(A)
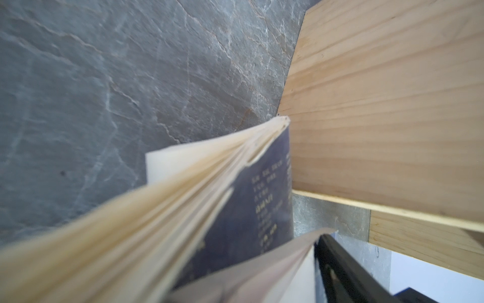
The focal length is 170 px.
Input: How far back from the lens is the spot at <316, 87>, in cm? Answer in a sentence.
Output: The z-distance from the camera to the spot at <316, 87> is 14.0 cm.
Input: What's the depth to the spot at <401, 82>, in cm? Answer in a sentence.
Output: Looking through the camera, the spot at <401, 82> is about 9.7 cm away.
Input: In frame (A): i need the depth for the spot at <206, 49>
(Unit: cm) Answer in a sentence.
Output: In camera coordinates, the spot at <206, 49> has a depth of 11.4 cm.
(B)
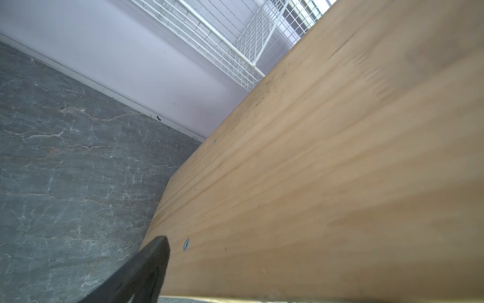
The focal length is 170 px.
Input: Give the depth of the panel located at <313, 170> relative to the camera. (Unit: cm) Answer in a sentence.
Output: The panel located at <313, 170> appears at a camera distance of 7.8 cm.
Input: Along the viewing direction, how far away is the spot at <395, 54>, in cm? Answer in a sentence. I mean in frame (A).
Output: In camera coordinates, the spot at <395, 54> has a depth of 10.5 cm.
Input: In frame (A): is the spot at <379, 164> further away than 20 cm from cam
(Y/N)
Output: N.
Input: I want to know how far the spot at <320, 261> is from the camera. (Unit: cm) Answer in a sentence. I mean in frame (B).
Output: The spot at <320, 261> lies at roughly 6.0 cm from the camera.
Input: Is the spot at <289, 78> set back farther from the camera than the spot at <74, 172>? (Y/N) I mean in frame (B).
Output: N.
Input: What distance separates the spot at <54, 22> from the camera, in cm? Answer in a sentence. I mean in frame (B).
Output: The spot at <54, 22> sits 31.2 cm from the camera.
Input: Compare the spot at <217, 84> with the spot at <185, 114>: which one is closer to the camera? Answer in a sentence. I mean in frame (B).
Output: Comparing the spot at <217, 84> with the spot at <185, 114>, the nearer to the camera is the spot at <217, 84>.
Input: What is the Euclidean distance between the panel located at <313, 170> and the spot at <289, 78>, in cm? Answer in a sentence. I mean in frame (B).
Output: In the real scene, the panel located at <313, 170> and the spot at <289, 78> are separated by 8.2 cm, point to point.
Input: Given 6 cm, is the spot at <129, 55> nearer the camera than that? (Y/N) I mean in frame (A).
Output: N.
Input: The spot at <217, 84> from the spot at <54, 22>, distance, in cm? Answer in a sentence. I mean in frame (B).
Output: The vector from the spot at <217, 84> to the spot at <54, 22> has a length of 30.9 cm.
